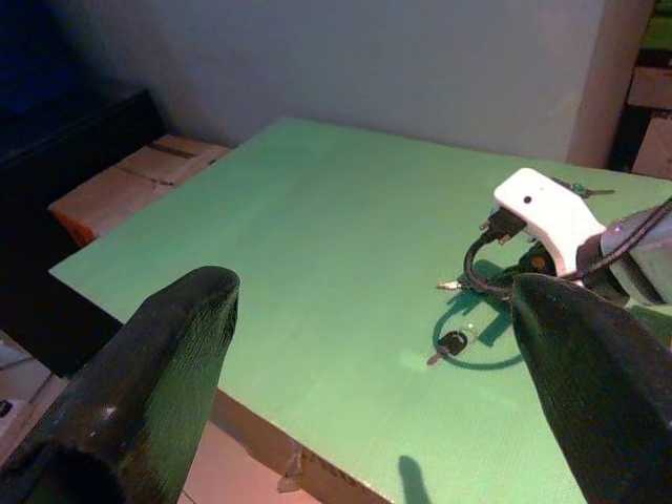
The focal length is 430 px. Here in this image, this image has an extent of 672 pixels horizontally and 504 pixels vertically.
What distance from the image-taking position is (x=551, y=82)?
1.647 ft

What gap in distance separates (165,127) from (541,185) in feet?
3.02

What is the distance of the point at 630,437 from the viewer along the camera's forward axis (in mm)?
62

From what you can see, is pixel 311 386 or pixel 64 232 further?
pixel 64 232

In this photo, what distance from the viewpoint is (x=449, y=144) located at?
0.63m

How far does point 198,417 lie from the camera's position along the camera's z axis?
0.08m

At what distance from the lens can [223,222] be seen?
1.800ft

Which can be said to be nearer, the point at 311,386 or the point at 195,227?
the point at 311,386

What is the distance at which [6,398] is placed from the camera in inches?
39.40

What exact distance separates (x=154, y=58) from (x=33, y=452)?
38.86 inches

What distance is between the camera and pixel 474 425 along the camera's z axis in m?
0.32

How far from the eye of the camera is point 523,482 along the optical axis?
0.29m

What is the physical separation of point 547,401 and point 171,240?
51.5cm

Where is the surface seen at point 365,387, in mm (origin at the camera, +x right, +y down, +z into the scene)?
(20, 110, 356)

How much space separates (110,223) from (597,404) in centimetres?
84.5

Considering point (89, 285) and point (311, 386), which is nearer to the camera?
point (311, 386)

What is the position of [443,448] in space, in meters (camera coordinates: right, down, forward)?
(0.075, 0.141, 0.313)

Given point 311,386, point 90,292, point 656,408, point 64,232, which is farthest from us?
point 64,232

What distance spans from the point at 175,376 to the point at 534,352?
0.233ft

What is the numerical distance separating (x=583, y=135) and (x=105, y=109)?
89.3 cm

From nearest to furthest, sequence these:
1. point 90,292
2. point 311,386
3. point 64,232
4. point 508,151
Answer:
1. point 311,386
2. point 90,292
3. point 508,151
4. point 64,232

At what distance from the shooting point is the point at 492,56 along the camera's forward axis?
0.52 metres

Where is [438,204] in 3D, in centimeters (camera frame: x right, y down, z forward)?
(11.9, -6.4, 52.3)
